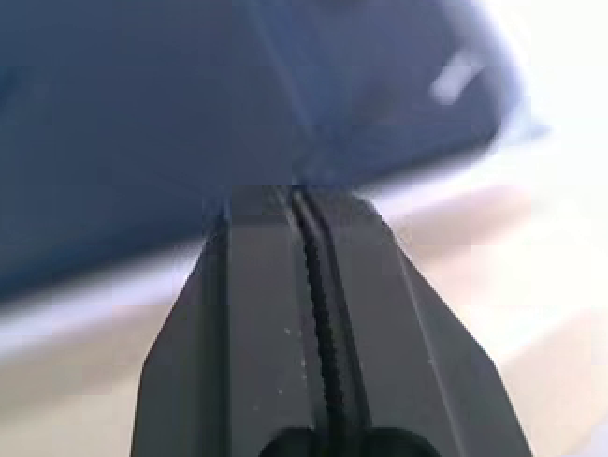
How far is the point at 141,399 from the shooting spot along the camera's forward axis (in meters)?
0.07

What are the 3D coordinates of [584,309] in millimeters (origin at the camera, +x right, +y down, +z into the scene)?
(54, 15, 151)

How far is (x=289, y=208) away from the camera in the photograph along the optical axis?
8.5cm

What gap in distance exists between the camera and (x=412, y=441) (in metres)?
0.06

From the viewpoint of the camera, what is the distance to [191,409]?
0.208 ft

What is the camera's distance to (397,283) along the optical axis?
0.241 ft

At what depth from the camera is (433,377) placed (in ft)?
0.22

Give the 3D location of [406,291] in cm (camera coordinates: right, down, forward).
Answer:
(1.0, 0.6, 7.3)

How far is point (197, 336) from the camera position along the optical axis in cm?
6.9

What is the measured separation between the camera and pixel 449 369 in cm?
6.8

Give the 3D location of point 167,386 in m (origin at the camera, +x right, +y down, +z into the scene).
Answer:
(-0.012, 0.014, 0.067)

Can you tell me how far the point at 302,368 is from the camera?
65mm
